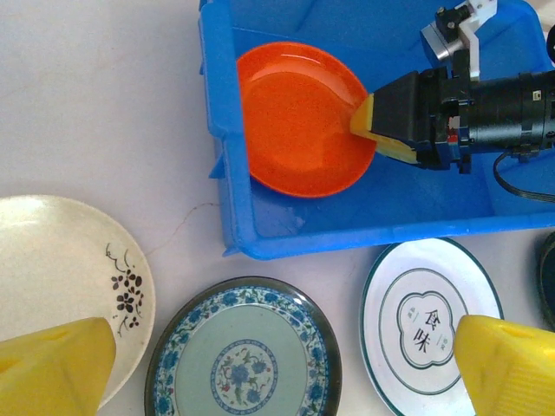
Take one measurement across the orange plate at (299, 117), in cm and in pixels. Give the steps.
Physical span: about 14.6 cm
Opposite edges: (297, 42), (317, 196)
Apparent span = sqrt((317 - 297)^2 + (196 - 42)^2) = 155 px
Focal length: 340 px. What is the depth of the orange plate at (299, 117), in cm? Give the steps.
Depth = focal length * physical span / apparent span = 340 * 14.6 / 155 = 32.0 cm
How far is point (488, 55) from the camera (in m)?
0.406
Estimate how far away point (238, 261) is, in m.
0.285
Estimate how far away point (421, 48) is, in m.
0.399
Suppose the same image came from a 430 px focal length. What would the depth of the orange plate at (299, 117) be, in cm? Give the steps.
Depth = focal length * physical span / apparent span = 430 * 14.6 / 155 = 40.5 cm
